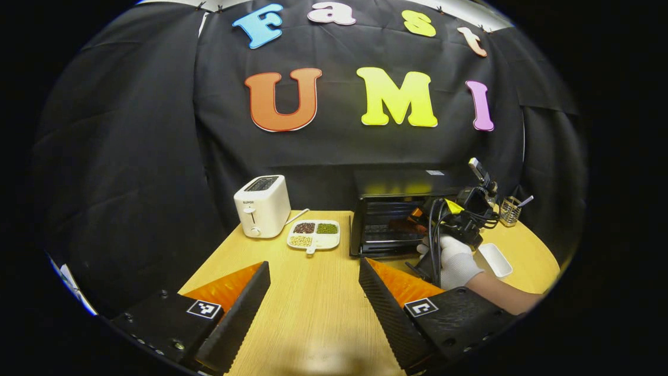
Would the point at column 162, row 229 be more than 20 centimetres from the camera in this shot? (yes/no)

Yes

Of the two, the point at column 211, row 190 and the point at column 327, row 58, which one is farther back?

It would be the point at column 211, row 190.

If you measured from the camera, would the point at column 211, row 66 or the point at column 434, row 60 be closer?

The closer one is the point at column 211, row 66.

